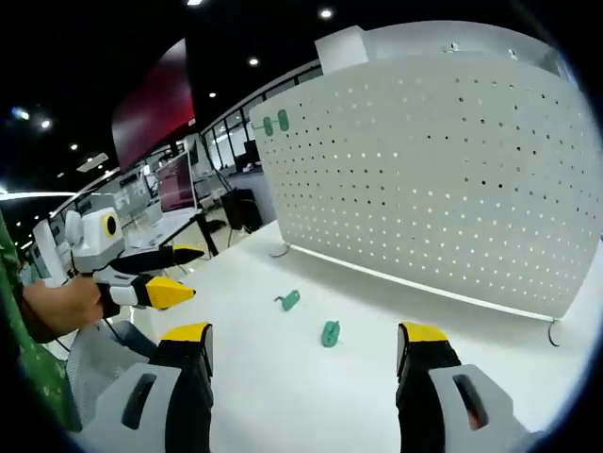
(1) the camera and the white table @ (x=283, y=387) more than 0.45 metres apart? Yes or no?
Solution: No
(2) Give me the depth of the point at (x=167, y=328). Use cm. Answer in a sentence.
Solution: Looking through the camera, the point at (x=167, y=328) is about 32.8 centimetres away.
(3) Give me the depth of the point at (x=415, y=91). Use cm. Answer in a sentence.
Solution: The point at (x=415, y=91) is at a depth of 17.1 centimetres.
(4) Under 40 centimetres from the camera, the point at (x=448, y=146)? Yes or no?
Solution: Yes
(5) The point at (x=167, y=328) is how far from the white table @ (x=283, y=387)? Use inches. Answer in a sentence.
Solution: A string stretched from the white table @ (x=283, y=387) to the point at (x=167, y=328) would measure 11.9 inches.
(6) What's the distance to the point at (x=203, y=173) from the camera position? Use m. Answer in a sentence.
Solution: The z-distance from the camera to the point at (x=203, y=173) is 4.485 metres.
